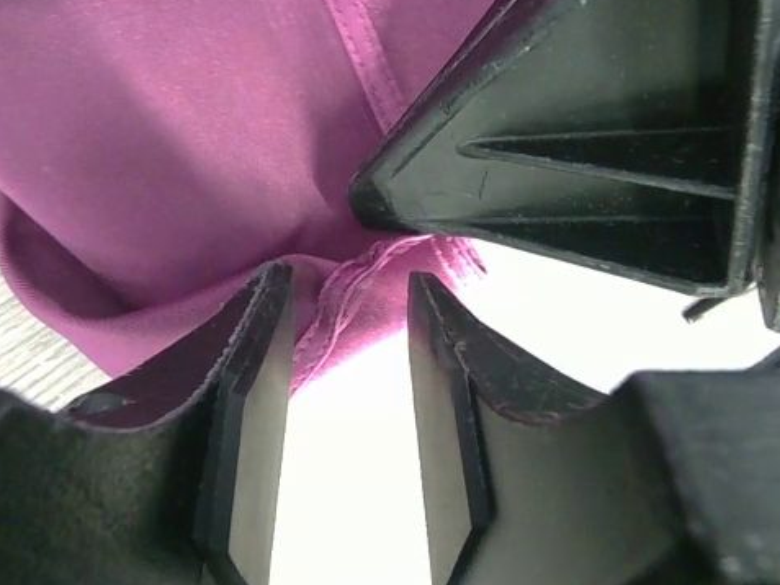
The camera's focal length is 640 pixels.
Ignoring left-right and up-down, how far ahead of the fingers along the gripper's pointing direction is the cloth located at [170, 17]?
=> Around 3.0 cm.
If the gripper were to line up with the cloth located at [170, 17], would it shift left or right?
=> Left.
